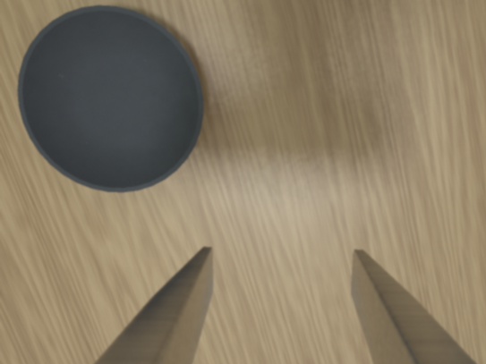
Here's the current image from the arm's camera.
Prompt: For alignment with the bowl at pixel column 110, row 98, what lateral step should the arm take?
Response: 108 mm left

Prompt: how far is the spot at pixel column 298, row 179 away from the gripper tips
Response: 161 mm

Prompt: alignment move for the spot at pixel column 422, row 133?
Response: 95 mm right / 29 mm up

Prompt: What's the approach distance from the fingertips to the bowl?
Response: 156 mm

Prompt: Is the spot at pixel column 15, row 8 left or right of the robot hand?
Response: Left

Prompt: How far should I advance the hand so its fingertips are level with the spot at pixel column 15, row 8?
Response: 160 mm

Prompt: Find the gripper-frame vertical offset from the pointing axis to the bowl.
Response: 52 mm up

